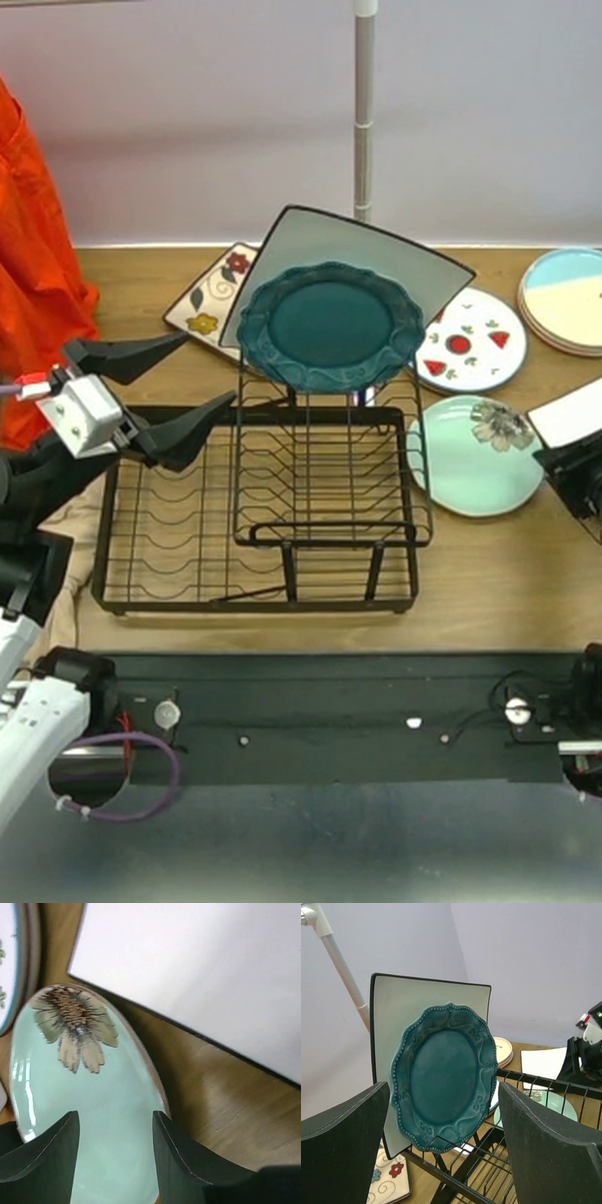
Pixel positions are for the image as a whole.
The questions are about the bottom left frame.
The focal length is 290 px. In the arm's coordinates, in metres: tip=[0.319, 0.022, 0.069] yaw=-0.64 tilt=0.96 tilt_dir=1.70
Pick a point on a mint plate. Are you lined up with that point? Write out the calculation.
Mint plate: pixel (95, 1090)
Spot straight below the gripper: (174, 1096)
Error right in the image ≈ -0.067 m
Error up in the image ≈ -0.007 m (measured parallel to the ground, though from here the point appears above the landing spot)
Image right, in the arm's axes = (cos(yaw), sin(yaw)) = (cos(-0.64), sin(-0.64)) = (0.802, -0.597)
Image up, in the arm's axes = (-sin(yaw), cos(yaw)) = (0.597, 0.802)
Move = error right × image right + error up × image up = -0.067 × (0.802, -0.597) + (-0.007) × (0.597, 0.802) = (-0.058, 0.034) m
Target = tip + move = (0.319, 0.022) + (-0.058, 0.034) = (0.261, 0.056) m
Length of the move = √((-0.058)² + 0.034²) = 0.067 m
Lined up (within 0.02 m)? 0.067 ≥ 0.02, so no
